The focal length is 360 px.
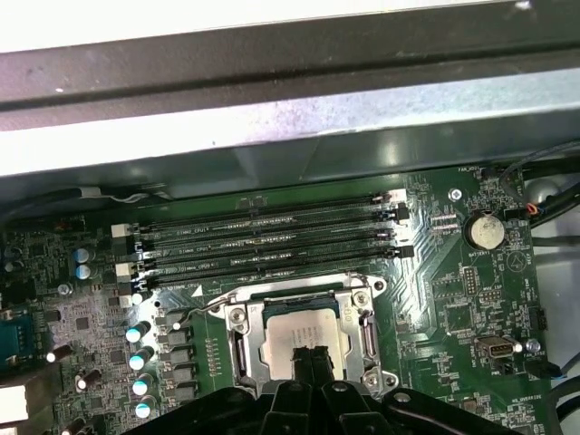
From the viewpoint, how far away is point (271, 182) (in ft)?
0.612

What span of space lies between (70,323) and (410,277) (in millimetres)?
195

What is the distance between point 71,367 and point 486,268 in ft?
0.803

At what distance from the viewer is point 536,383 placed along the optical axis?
21.1cm

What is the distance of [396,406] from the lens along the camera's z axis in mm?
102

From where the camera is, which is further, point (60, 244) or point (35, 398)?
point (60, 244)

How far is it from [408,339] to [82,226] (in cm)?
19.7

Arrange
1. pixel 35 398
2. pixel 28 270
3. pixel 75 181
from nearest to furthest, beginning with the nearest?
pixel 75 181, pixel 35 398, pixel 28 270

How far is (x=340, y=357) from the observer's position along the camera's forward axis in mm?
197

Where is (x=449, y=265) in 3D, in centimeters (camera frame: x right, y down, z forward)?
(9.5, 2.6, 21.0)

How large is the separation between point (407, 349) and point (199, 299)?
0.403ft

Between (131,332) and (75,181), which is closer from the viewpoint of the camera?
(75,181)

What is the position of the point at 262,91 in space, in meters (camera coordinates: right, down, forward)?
(-0.004, -0.021, 0.057)

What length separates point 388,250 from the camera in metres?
0.196

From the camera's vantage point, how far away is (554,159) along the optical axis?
0.230 m

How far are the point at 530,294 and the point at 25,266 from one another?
0.959ft

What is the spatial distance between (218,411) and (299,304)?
0.106m

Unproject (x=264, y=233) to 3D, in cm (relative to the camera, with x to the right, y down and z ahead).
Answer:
(-1.4, 0.7, 20.4)

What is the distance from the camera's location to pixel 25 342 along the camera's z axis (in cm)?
19.4

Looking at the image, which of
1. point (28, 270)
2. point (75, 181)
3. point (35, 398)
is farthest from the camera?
point (28, 270)

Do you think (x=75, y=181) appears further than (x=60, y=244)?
No

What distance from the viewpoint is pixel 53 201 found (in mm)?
149

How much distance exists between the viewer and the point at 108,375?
0.200m
